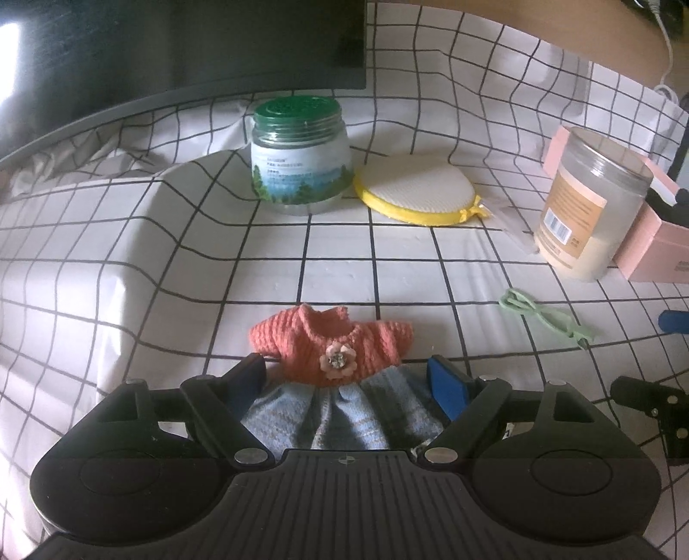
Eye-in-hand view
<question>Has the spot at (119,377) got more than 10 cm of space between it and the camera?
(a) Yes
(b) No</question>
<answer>a</answer>
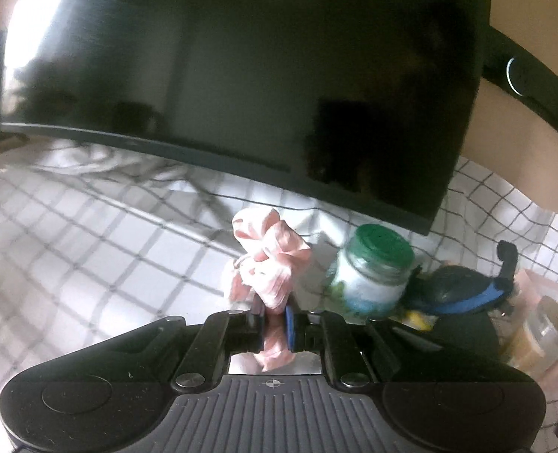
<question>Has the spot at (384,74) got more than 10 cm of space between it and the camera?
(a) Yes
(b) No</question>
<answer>a</answer>
